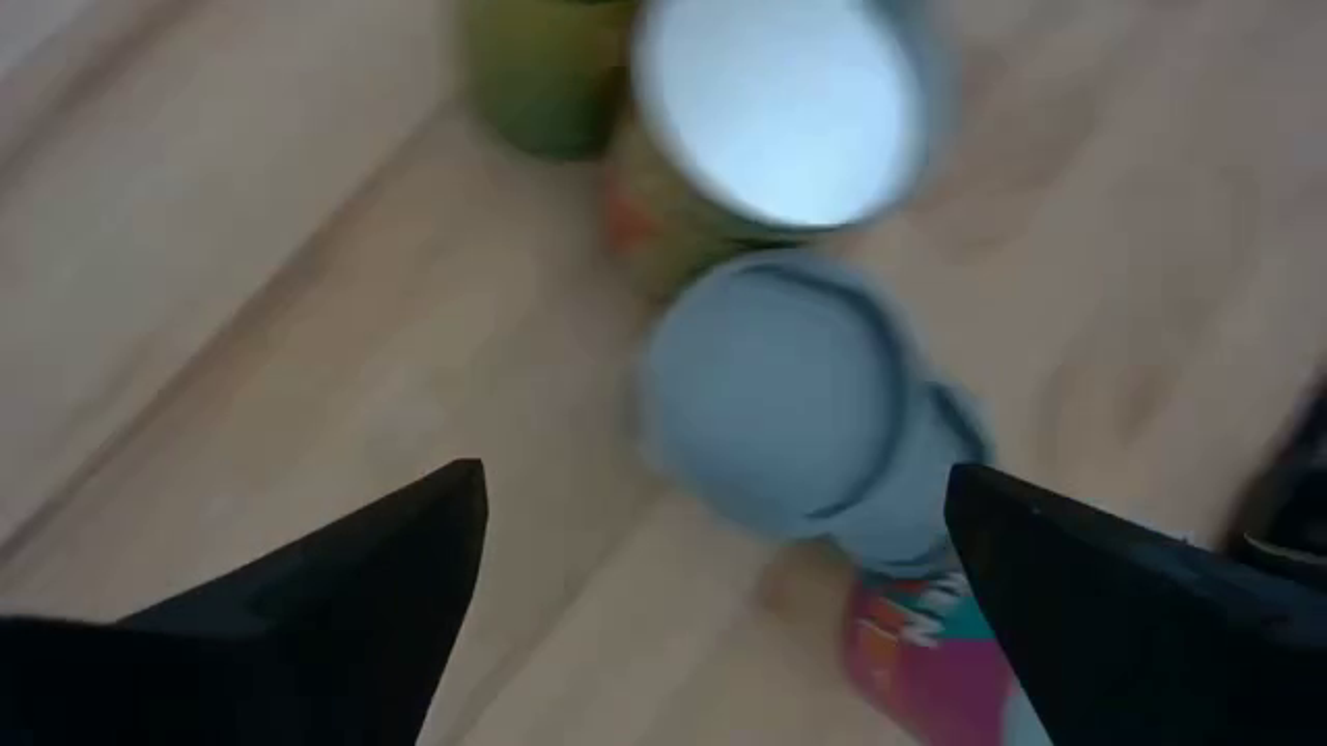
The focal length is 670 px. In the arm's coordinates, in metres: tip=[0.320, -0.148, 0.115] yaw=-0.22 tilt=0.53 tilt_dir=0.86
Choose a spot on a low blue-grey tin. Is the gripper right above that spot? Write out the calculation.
Low blue-grey tin: pixel (788, 405)
Going straight down, the gripper lands at: (602, 476)
Offset right in the picture ≈ 0.033 m
Offset up in the picture ≈ 0.019 m
Picture right, in the arm's axes = (cos(yaw), sin(yaw)) = (cos(-0.22), sin(-0.22)) = (0.976, -0.218)
Picture up, in the arm's axes = (-sin(yaw), cos(yaw)) = (0.218, 0.976)
Move = offset right * picture right + offset up * picture up = 0.033 * (0.976, -0.218) + 0.019 * (0.218, 0.976) = (0.036, 0.011) m
Goal = tip + move = (0.320, -0.148) + (0.036, 0.011) = (0.356, -0.137) m
Distance to move = sqrt(0.036^2 + 0.011^2) = 0.038 m
Lined up (within 0.02 m)? 0.038 >= 0.02, so no
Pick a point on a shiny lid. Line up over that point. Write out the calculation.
Shiny lid: pixel (778, 104)
Going straight down, the gripper lands at: (602, 476)
Offset right in the picture ≈ 0.021 m
Offset up in the picture ≈ 0.084 m
Picture right, in the arm's axes = (cos(yaw), sin(yaw)) = (cos(-0.22), sin(-0.22)) = (0.976, -0.218)
Picture up, in the arm's axes = (-sin(yaw), cos(yaw)) = (0.218, 0.976)
Move = offset right * picture right + offset up * picture up = 0.021 * (0.976, -0.218) + 0.084 * (0.218, 0.976) = (0.039, 0.077) m
Goal = tip + move = (0.320, -0.148) + (0.039, 0.077) = (0.359, -0.071) m
Distance to move = sqrt(0.039^2 + 0.077^2) = 0.086 m
Lined up before moving (within 0.02 m)? 0.086 >= 0.02, so no
